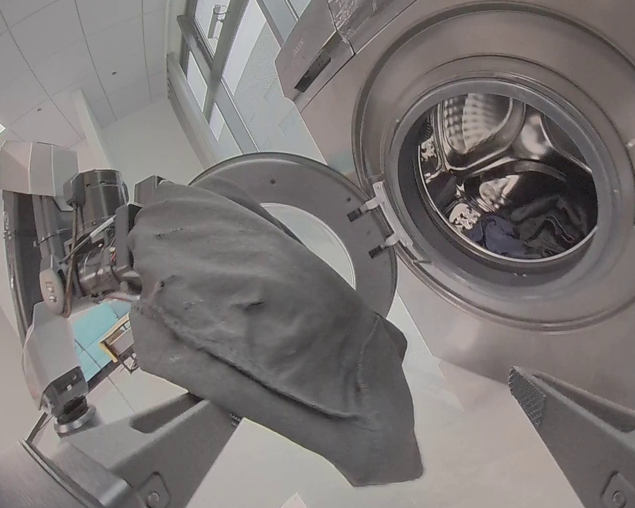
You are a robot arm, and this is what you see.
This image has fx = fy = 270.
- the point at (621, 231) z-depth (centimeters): 15.1
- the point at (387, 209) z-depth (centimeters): 44.8
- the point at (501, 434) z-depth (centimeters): 39.1
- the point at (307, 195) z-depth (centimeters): 42.9
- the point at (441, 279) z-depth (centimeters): 45.6
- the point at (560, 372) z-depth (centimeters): 31.0
